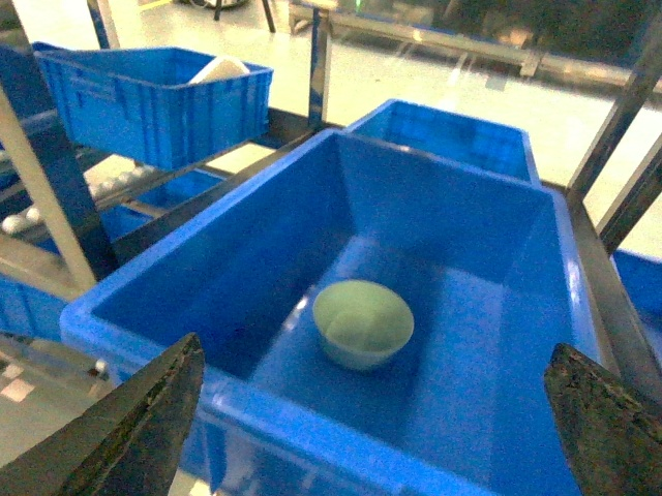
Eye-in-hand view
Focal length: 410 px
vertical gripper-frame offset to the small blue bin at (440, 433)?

Down by 307 mm.

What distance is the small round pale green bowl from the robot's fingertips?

441 mm.

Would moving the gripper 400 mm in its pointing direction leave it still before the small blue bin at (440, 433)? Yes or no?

No.

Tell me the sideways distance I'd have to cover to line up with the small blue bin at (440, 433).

Right by 93 mm.

